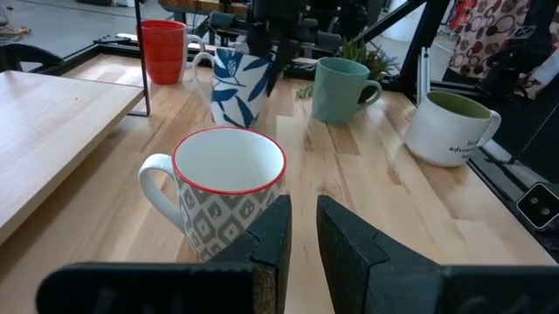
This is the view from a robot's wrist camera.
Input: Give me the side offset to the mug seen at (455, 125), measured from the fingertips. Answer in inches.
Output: 9.1 inches to the right
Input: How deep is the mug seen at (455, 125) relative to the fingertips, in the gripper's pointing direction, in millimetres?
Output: roughly 291 millimetres
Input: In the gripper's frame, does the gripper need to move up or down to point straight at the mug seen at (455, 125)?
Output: down
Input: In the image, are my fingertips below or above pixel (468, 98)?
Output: below
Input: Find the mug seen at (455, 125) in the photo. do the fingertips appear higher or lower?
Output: lower
